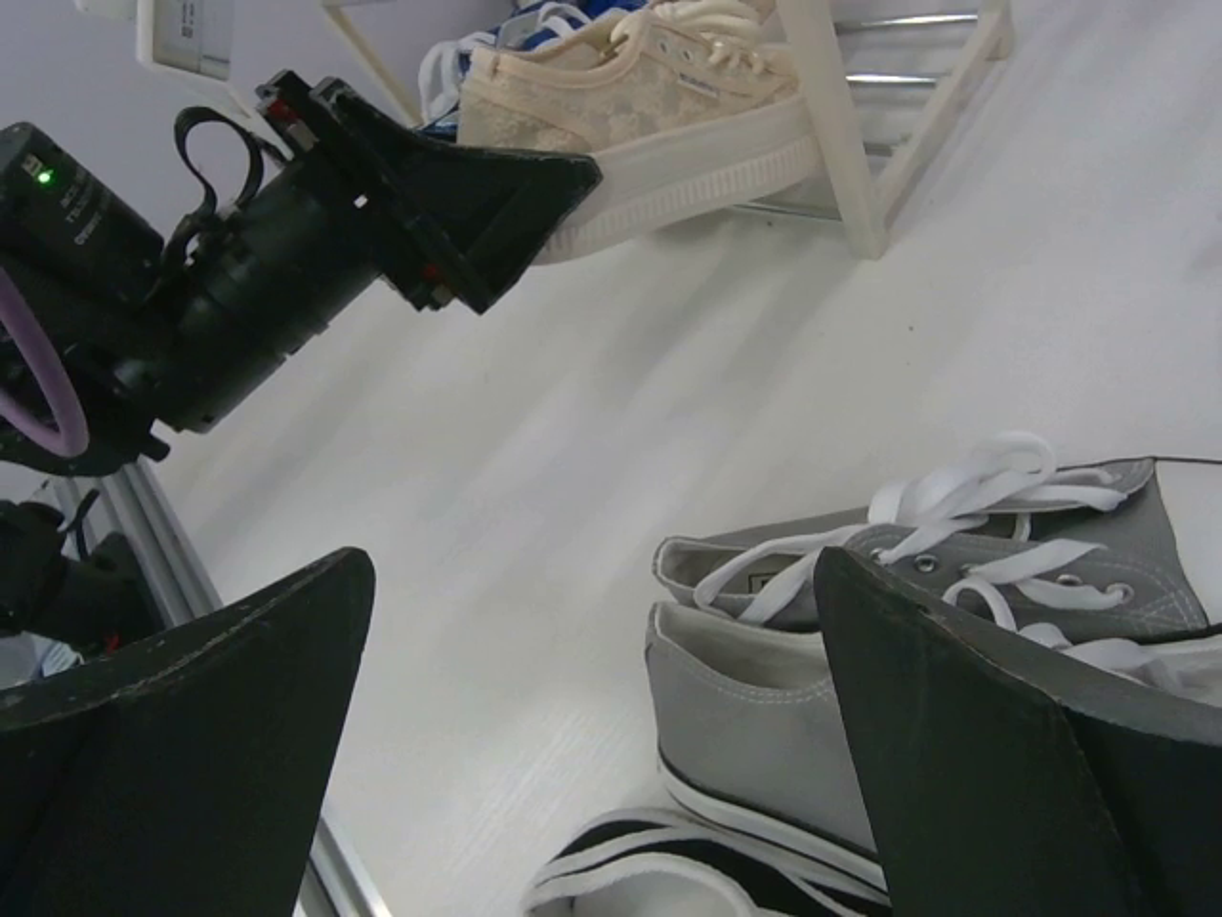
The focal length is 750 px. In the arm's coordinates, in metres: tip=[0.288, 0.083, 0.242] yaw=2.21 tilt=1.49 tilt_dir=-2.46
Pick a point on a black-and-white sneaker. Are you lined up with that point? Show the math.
Black-and-white sneaker: at (638, 860)
Spot straight below the gripper: (787, 752)
Gap right in the image ≈ -0.057 m
Gap up in the image ≈ -0.032 m
Image right, in the arm's axes = (cos(yaw), sin(yaw)) = (cos(2.21), sin(2.21)) = (-0.597, 0.803)
Image up, in the arm's axes = (-sin(yaw), cos(yaw)) = (-0.803, -0.597)
Move = gap right * image right + gap up * image up = -0.057 * (-0.597, 0.803) + (-0.032) * (-0.803, -0.597) = (0.060, -0.027) m
Goal = tip + move = (0.288, 0.083) + (0.060, -0.027) = (0.348, 0.056) m
Length of the move = sqrt(0.060^2 + (-0.027)^2) = 0.066 m
Lined up (within 0.02 m)? 0.066 >= 0.02, so no
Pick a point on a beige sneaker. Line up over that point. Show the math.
Beige sneaker: at (690, 113)
Spot straight below the gripper: (787, 752)
Gap right in the image ≈ 0.013 m (as if seen from straight overhead; perspective puts the point's pixel left of the landing spot)
Gap up in the image ≈ 0.268 m
Image right, in the arm's axes = (cos(yaw), sin(yaw)) = (cos(2.21), sin(2.21)) = (-0.597, 0.803)
Image up, in the arm's axes = (-sin(yaw), cos(yaw)) = (-0.803, -0.597)
Move = gap right * image right + gap up * image up = 0.013 * (-0.597, 0.803) + 0.268 * (-0.803, -0.597) = (-0.223, -0.150) m
Goal = tip + move = (0.288, 0.083) + (-0.223, -0.150) = (0.065, -0.067) m
Length of the move = sqrt((-0.223)^2 + (-0.150)^2) = 0.269 m
Lined up before the move (within 0.02 m)? 0.269 >= 0.02, so no
